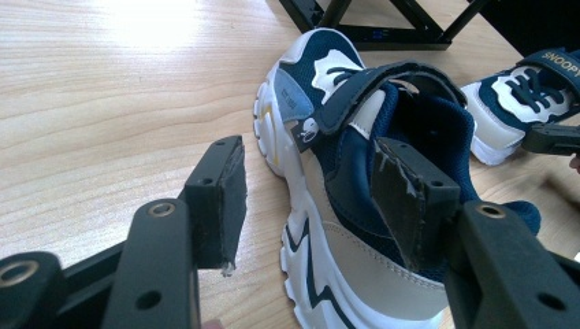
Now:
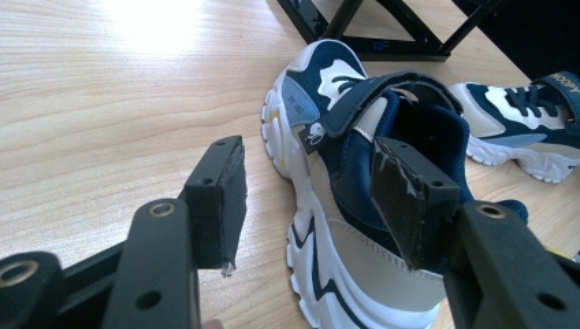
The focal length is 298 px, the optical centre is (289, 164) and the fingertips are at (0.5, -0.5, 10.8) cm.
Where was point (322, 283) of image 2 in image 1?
[317, 289]
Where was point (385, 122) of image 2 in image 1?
[382, 117]
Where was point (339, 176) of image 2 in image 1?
[334, 176]
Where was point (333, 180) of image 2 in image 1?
[327, 180]
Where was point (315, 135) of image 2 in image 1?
[308, 131]
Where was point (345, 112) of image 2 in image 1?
[340, 106]
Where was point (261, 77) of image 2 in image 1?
[253, 70]
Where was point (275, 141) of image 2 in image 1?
[268, 138]
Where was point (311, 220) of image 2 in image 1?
[305, 221]
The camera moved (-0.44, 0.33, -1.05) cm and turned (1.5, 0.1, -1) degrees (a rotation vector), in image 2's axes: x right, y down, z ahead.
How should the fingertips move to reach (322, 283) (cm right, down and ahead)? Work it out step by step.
Same point in image 1: (317, 289)
Lens distortion: small
Without the rotation = (317, 289) rotated by (-1.5, -0.1, 1) degrees = (315, 299)
Disparity in y = 299 - 283 = 16 px
Pixels from centre = 299 - 164 = 135 px
Depth = (focal length · move down - pixels from centre · move ahead) / disparity = (298 · 0.33 - 135 · (-1.05)) / 16 = (98.34 - (-141.75)) / 16 = 240.09 / 16 = 15.0 cm
Right of the camera = (x - centre x) · depth / focal length = (322 - 289) · 15.0 / 298 = 1.7 cm
Down from the camera = (y - centre y) · depth / focal length = (283 - 164) · 15.0 / 298 = 6.0 cm
From the fingertips = (right, down, depth) - fingertips = (1.7, 6.0, 15.0) - (0.5, -0.5, 10.8) = (1.2, 6.5, 4.2) cm
Is that point where the fingertips would close? no
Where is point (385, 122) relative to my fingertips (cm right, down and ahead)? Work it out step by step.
Same point in image 1: (382, 117)
Lens distortion: small
Without the rotation = (382, 117) rotated by (-1.5, -0.1, 1) degrees = (382, 127)
Disparity in y = 127 - 122 = 5 px, too small to triangulate
Estimated depth ≈ 12.8 cm
Right of the camera = (x - centre x) · depth / focal length = (385 - 289) · 12.8 / 298 = 4.1 cm
Down from the camera = (y - centre y) · depth / focal length = (122 - 164) · 12.8 / 298 = -1.8 cm
From the fingertips = (right, down, depth) - fingertips = (4.1, -1.8, 12.8) - (0.5, -0.5, 10.8) = (3.6, -1.3, 2.0) cm
Is that point where the fingertips would close? no
